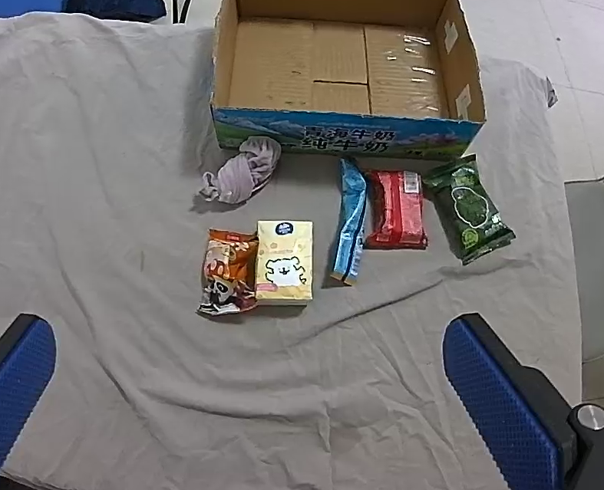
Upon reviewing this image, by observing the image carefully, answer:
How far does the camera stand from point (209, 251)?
53.7 cm

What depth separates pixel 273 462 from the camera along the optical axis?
1.555 ft

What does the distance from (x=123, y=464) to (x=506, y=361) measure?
481mm

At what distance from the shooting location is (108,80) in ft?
2.00

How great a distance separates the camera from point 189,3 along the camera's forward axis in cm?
106.0

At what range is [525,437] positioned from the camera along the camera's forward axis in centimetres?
8.5

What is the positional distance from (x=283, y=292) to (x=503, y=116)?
0.42 meters

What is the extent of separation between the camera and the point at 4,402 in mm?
89

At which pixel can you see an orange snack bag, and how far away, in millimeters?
(228, 273), 508 millimeters

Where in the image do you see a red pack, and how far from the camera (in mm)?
(395, 208), 556 mm

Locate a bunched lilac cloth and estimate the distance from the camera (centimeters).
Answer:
(242, 172), 54.4 centimeters

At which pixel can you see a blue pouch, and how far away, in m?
(351, 221), 0.548 m

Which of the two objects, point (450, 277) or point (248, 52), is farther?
point (248, 52)

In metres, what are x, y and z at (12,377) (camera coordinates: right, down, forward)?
(-0.067, 0.034, 0.094)

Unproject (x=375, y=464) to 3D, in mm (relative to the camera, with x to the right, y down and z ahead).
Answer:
(86, 245, 481)

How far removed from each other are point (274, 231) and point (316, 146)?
0.13 metres

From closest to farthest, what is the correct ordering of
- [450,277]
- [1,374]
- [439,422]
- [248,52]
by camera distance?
[1,374], [439,422], [450,277], [248,52]

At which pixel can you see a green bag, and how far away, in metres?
[468, 206], 0.554 metres

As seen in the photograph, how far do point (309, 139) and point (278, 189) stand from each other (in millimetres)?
72

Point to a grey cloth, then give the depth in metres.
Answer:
(31, 210), 0.539 metres

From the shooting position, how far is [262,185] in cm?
57.8

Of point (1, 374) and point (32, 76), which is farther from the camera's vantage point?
point (32, 76)

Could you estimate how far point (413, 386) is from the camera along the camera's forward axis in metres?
0.51
